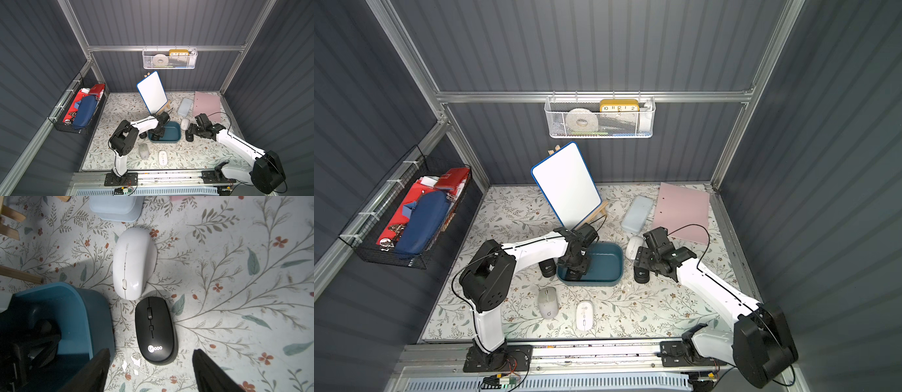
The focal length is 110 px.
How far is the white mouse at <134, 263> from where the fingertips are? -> The white mouse at <134, 263> is 0.115 m away.
